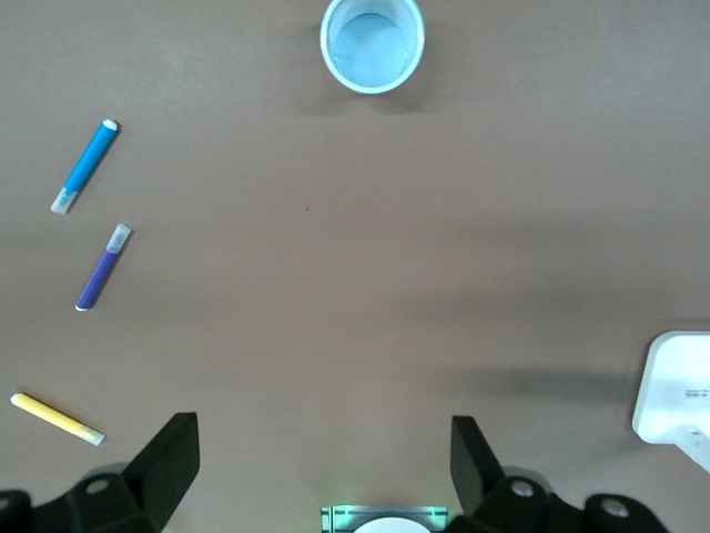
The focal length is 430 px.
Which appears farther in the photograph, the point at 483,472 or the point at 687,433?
the point at 687,433

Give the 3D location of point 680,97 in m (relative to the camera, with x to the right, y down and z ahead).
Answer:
(0.359, -0.190, 0.473)

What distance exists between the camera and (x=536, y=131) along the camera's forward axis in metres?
0.486

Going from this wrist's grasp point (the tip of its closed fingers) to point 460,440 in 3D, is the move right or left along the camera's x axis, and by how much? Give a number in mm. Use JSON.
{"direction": "right", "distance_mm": 43}

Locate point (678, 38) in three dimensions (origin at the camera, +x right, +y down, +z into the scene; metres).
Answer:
(0.343, -0.246, 0.456)

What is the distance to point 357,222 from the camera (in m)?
0.521

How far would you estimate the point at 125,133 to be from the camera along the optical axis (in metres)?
0.493

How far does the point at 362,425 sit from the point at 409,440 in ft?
0.239

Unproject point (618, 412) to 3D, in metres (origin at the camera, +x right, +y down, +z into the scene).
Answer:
(0.367, 0.203, 0.598)

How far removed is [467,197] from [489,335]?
0.614 feet

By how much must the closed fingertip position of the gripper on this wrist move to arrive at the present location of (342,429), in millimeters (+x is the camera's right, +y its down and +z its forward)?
(-12, 170, 449)

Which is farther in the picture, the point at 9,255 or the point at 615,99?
the point at 9,255

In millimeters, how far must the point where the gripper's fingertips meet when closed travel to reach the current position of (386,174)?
382

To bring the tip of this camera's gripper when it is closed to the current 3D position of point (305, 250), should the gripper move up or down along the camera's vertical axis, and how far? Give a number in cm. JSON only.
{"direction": "up", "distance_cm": 8.2}

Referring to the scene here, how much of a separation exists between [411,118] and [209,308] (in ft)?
1.131

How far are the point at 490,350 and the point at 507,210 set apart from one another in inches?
7.38

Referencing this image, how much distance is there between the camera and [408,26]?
16.04 inches

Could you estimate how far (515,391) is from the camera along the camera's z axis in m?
0.590

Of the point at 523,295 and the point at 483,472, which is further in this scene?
the point at 523,295

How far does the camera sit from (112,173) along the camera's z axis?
1.665 ft

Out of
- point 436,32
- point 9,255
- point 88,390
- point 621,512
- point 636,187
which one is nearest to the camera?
point 621,512

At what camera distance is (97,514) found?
0.313 ft

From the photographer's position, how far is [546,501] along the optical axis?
0.329 ft

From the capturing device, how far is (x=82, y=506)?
98 mm

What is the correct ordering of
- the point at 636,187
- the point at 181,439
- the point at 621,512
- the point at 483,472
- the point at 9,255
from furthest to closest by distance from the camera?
the point at 9,255, the point at 636,187, the point at 181,439, the point at 483,472, the point at 621,512

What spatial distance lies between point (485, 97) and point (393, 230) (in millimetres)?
182

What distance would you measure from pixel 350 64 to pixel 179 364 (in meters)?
0.441
